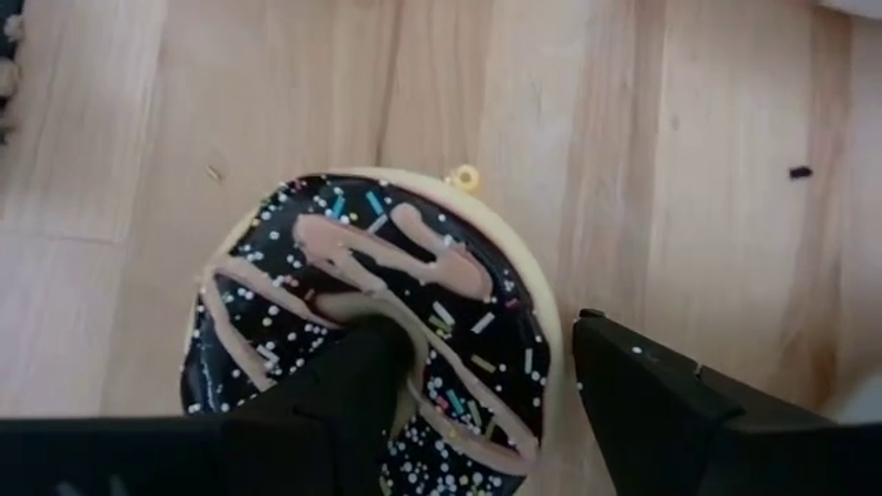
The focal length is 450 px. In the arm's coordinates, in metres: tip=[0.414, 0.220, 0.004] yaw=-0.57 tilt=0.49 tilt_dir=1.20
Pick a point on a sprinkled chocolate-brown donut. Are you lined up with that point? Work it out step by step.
Sprinkled chocolate-brown donut: pixel (430, 306)
Where the gripper would land: (486, 326)
Gap right in the image ≈ -0.010 m
Gap up in the image ≈ 0.005 m
Image right, in the arm's axes = (cos(yaw), sin(yaw)) = (cos(-0.57), sin(-0.57)) = (0.842, -0.540)
Image up, in the arm's axes = (-sin(yaw), cos(yaw)) = (0.540, 0.842)
Move = gap right × image right + gap up × image up = -0.010 × (0.842, -0.540) + 0.005 × (0.540, 0.842) = (-0.006, 0.010) m
New position = tip + move = (0.414, 0.220) + (-0.006, 0.010) = (0.408, 0.230) m
Length of the move = √((-0.006)² + 0.010²) = 0.012 m
Lined up (within 0.02 m)? 0.012 < 0.02, so yes
